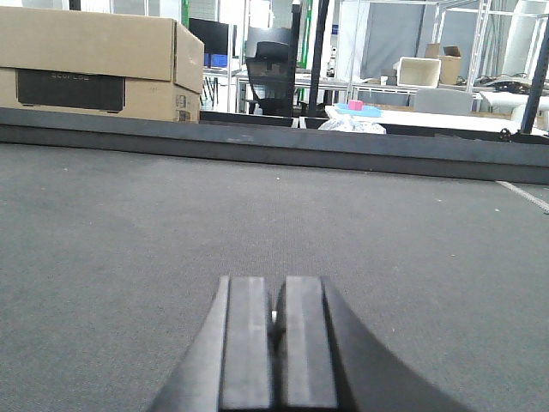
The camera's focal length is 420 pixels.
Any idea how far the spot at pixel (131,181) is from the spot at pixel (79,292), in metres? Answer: Somewhere around 0.370 m.
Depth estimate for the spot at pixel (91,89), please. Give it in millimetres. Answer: Estimated at 974 mm.
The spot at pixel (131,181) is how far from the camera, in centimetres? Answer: It's roughly 75.0 cm from the lens.
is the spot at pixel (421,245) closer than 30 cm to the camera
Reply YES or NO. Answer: NO
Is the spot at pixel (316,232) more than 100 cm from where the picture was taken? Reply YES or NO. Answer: NO
